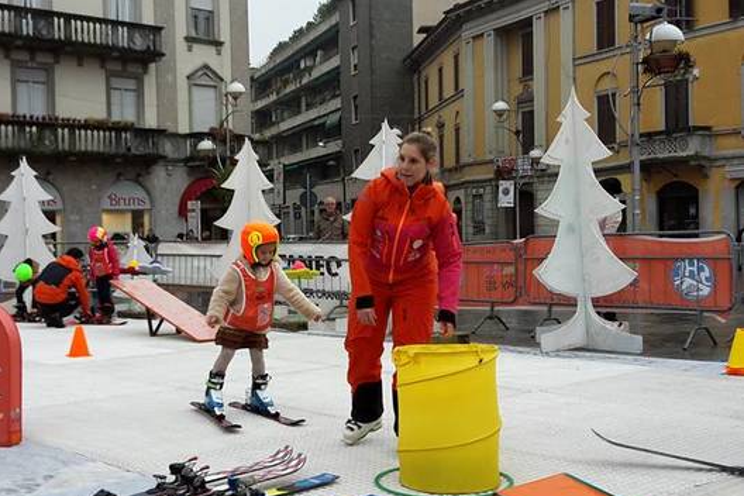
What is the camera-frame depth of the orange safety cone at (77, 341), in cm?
1089.1
